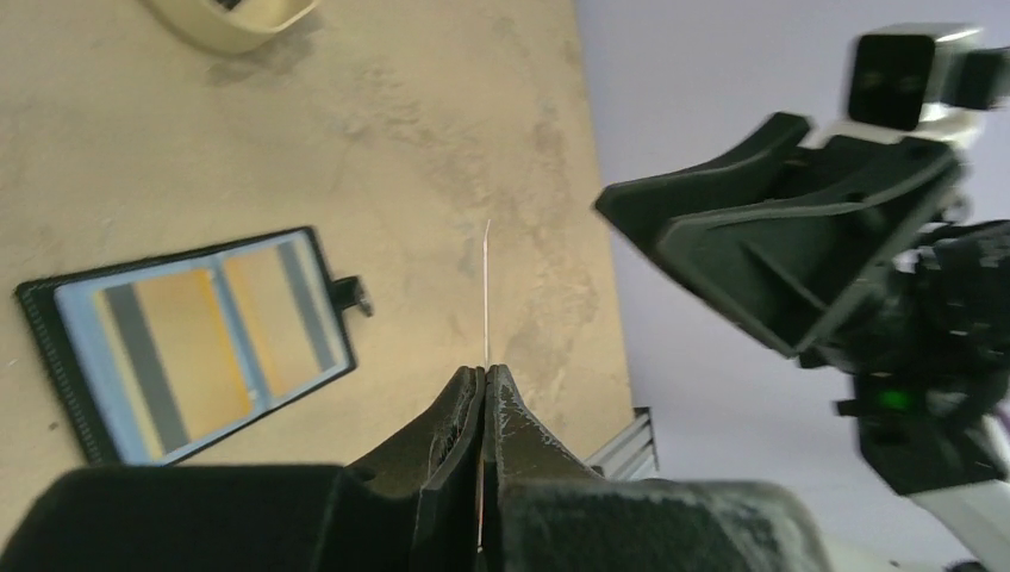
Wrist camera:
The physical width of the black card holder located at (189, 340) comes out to 10.1 centimetres.
